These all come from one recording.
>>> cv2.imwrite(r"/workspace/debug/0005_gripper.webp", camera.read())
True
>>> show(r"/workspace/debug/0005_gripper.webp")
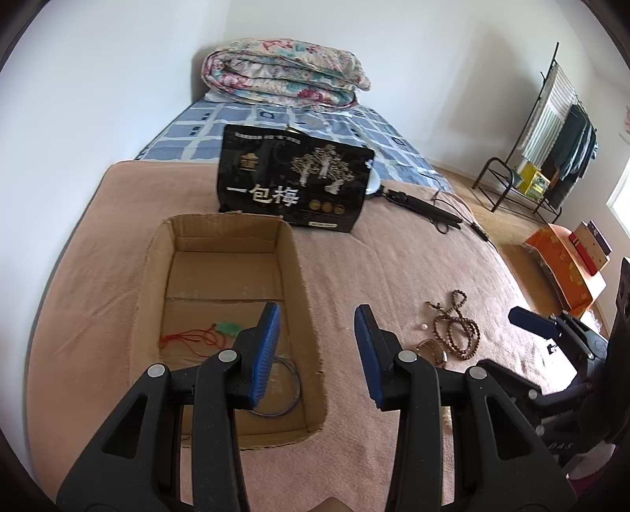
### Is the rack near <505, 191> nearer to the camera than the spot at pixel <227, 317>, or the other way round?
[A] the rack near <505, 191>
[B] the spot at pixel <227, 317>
B

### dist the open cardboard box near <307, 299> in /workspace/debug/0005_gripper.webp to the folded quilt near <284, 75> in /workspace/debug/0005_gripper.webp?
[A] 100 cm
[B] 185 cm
A

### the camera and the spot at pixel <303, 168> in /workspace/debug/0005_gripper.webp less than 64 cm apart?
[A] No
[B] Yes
B

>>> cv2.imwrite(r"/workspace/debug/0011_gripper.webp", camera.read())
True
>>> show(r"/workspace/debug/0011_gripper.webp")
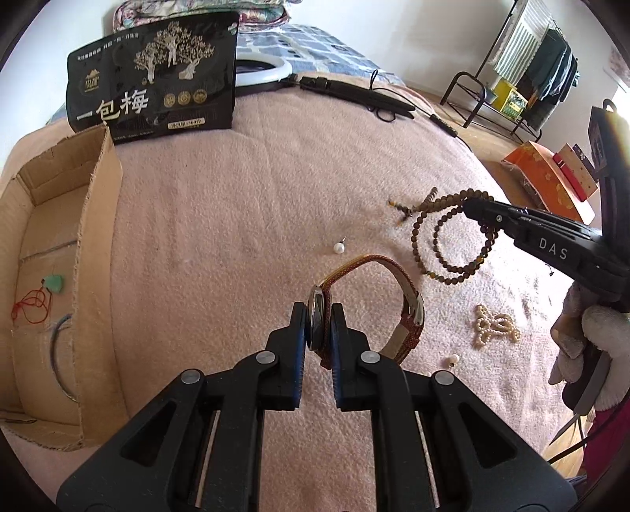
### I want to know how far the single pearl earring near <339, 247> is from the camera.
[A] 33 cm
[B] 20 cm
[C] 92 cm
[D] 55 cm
B

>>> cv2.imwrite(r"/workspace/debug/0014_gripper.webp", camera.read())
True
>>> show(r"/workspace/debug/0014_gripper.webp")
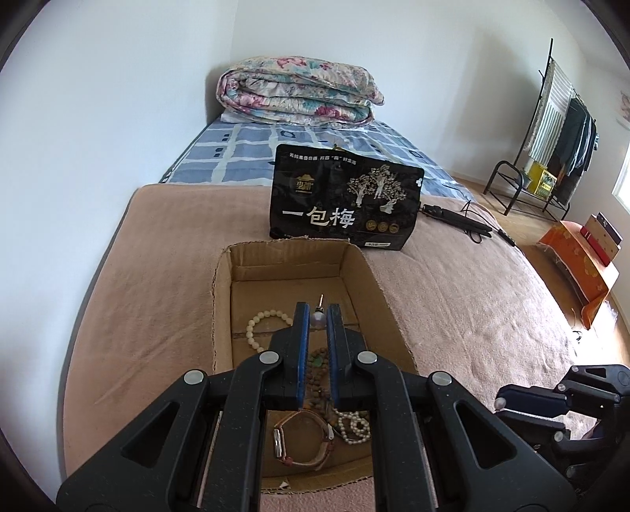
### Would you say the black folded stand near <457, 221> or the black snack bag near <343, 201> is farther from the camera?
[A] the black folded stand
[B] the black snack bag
A

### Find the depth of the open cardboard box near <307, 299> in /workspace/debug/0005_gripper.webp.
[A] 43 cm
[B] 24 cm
B

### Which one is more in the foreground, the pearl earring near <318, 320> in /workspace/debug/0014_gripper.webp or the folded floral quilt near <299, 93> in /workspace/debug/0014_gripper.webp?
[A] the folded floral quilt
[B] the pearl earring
B

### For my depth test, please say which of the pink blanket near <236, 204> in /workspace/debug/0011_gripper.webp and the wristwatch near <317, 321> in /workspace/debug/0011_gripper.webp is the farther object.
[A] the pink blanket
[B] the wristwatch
A

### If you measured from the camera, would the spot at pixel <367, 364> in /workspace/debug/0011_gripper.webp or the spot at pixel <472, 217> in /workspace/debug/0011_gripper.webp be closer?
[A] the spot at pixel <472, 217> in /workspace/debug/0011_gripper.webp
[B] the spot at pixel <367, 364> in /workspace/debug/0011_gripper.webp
B

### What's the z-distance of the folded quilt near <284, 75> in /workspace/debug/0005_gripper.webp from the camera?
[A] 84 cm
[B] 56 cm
A

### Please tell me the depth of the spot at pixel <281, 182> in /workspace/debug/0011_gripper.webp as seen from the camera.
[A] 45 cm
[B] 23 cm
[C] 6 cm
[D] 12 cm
B

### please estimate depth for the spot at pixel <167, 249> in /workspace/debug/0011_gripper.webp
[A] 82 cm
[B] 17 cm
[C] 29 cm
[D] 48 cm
B

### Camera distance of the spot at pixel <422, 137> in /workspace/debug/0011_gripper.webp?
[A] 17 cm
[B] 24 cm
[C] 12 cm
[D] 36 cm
D

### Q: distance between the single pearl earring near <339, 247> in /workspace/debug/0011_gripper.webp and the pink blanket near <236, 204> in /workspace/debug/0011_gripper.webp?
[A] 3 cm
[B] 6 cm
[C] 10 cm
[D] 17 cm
C

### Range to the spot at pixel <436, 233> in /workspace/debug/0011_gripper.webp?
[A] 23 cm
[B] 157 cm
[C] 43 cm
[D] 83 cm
A

